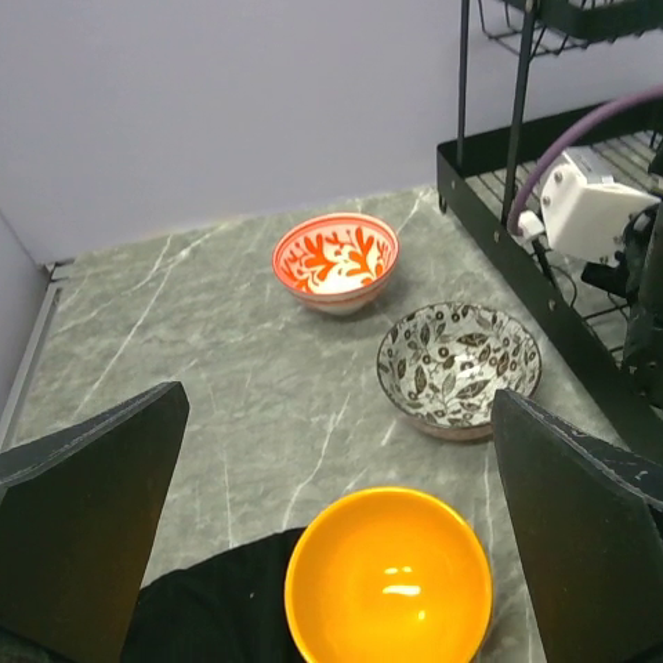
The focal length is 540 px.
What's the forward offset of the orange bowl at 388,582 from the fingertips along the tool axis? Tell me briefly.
Still 0.011m.
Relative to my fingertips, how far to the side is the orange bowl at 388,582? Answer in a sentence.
I'd say 0.024m to the right.
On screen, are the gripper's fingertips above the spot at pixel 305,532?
Yes.
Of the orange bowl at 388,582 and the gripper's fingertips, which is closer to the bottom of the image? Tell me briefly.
The orange bowl at 388,582 is closer to the bottom edge than the gripper's fingertips.
